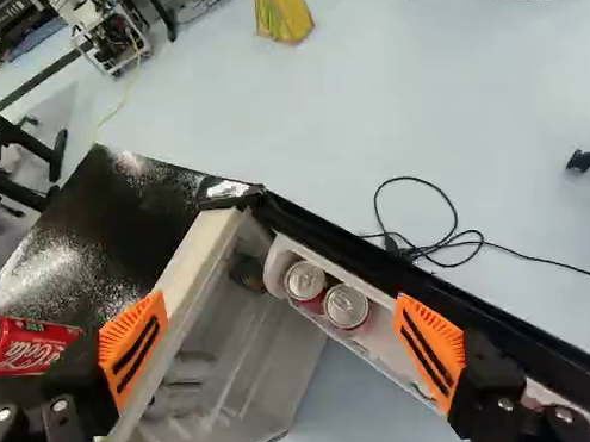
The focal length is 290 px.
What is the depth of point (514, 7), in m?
1.37
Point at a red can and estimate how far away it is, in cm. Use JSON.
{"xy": [2, 346], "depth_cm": 26.5}
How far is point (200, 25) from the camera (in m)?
2.44
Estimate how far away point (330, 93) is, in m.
1.55
